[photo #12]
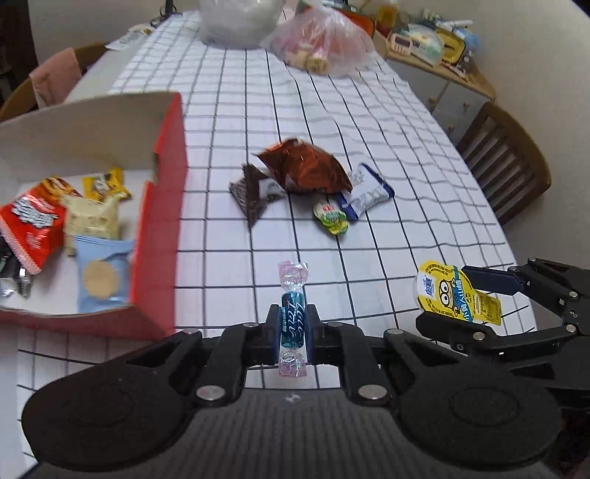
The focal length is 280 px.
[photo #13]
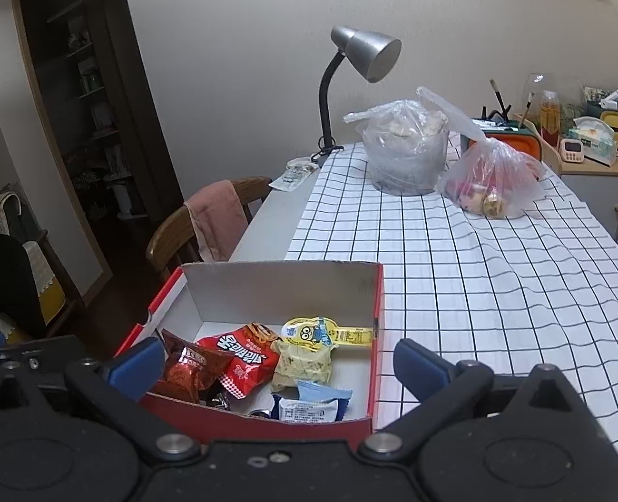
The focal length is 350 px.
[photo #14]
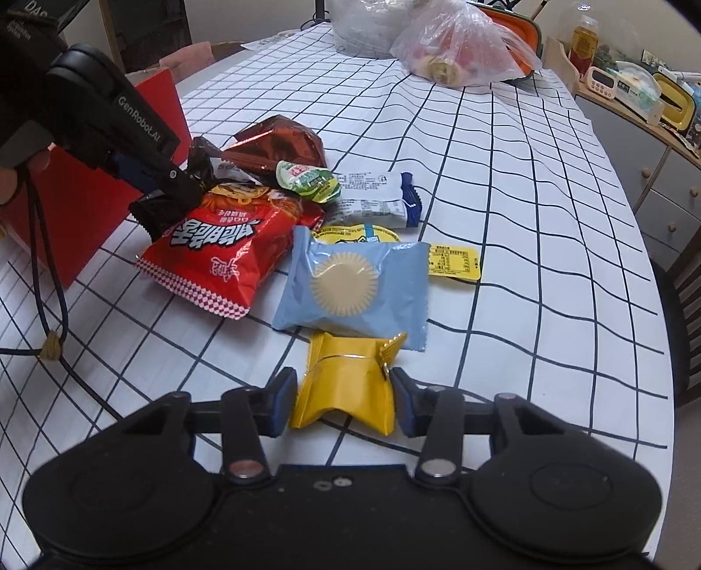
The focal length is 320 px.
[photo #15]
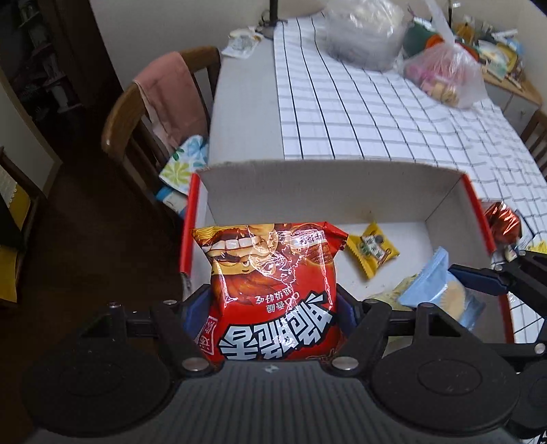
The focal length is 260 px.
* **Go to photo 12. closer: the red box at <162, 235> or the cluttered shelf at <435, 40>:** the red box
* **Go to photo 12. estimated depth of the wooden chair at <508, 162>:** 800 millimetres
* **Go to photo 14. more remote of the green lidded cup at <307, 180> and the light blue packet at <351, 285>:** the green lidded cup
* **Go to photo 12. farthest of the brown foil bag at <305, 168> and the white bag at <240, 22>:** the white bag
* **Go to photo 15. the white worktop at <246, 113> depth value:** 411 millimetres
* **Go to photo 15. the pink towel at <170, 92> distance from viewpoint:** 529 millimetres
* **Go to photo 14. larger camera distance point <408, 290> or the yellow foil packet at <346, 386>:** point <408, 290>
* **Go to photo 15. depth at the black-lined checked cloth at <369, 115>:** 409 millimetres
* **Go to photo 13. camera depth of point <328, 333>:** 430 millimetres
